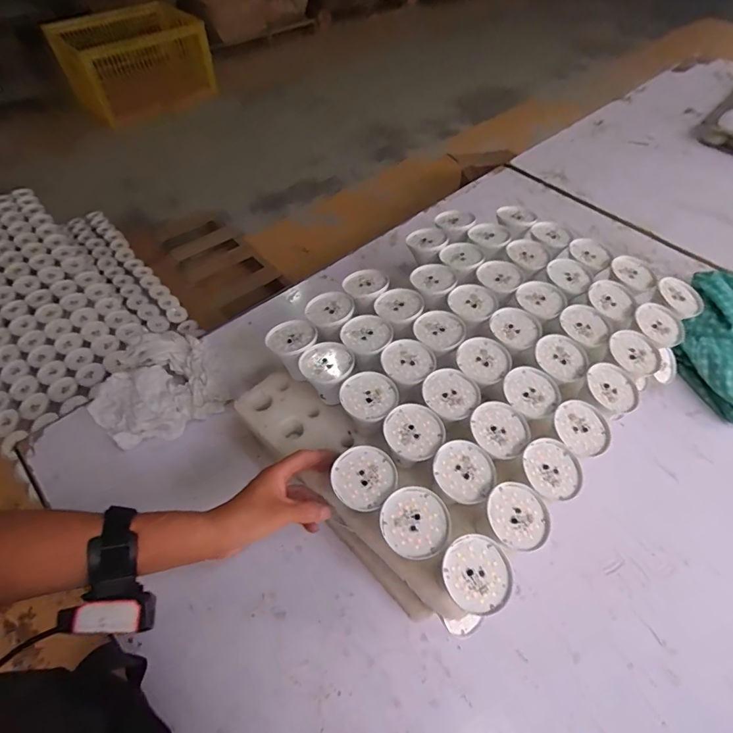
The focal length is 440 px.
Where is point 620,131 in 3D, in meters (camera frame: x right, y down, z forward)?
(0.716, -0.662, 1.245)

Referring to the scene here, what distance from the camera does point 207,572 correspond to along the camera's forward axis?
55.5cm

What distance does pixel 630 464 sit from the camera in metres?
0.637

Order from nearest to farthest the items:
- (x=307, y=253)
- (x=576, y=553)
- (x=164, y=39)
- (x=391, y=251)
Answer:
(x=576, y=553) < (x=391, y=251) < (x=307, y=253) < (x=164, y=39)

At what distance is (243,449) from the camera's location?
2.205 feet

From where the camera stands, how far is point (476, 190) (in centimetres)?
105.3

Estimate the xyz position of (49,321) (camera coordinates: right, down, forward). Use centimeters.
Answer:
(-82.9, -11.8, 115.5)

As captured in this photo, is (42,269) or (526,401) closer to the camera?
(526,401)

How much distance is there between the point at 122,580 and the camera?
0.375 m

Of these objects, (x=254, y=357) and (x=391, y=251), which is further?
(x=391, y=251)

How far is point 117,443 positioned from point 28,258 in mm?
1004

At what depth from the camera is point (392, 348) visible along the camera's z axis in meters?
0.549

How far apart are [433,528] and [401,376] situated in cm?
17.9

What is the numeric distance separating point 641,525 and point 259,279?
1.633 metres

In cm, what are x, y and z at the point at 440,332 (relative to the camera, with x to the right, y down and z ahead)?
(9.5, -4.3, 56.7)

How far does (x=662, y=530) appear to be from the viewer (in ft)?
1.957

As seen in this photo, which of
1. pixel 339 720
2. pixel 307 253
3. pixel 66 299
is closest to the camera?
pixel 339 720

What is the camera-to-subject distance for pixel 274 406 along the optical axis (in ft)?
1.871

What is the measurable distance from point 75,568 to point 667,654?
2.078 ft

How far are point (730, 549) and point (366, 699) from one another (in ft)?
1.659

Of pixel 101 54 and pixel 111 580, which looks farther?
pixel 101 54

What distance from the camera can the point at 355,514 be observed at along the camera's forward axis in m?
0.481

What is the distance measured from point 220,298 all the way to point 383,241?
3.891ft
